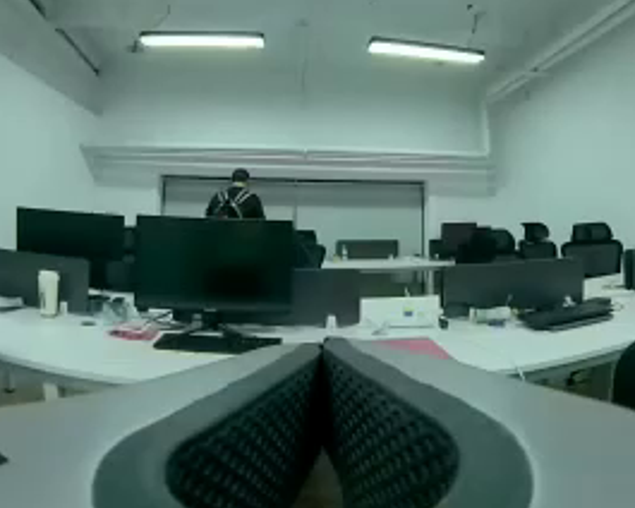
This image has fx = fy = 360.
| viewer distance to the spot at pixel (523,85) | 356 centimeters |
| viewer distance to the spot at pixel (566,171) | 314 centimeters |
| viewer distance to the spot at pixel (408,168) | 438 centimeters |
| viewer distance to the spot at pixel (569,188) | 313 centimeters |
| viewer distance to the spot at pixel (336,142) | 424 centimeters |
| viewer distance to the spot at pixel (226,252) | 135 centimeters |
